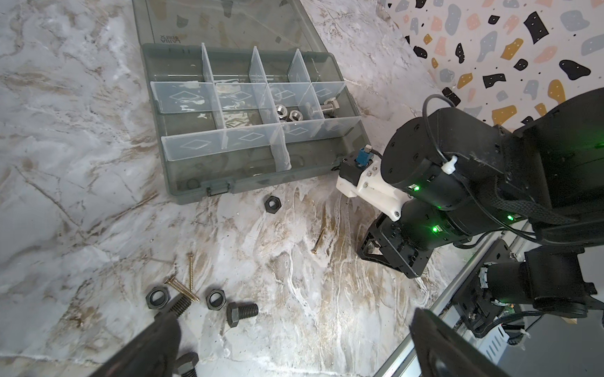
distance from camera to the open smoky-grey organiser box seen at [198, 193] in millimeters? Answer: 270
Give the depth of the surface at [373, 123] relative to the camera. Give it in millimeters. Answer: 481
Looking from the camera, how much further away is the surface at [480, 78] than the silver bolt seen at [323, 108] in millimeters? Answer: 208
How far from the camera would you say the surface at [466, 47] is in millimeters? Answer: 607
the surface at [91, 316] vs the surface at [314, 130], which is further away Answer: surface at [314, 130]
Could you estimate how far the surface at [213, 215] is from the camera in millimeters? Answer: 308
